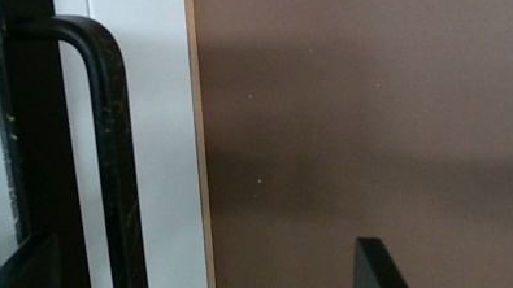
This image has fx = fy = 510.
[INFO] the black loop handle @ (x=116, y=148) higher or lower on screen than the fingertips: higher
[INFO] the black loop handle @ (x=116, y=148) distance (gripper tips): 5 cm
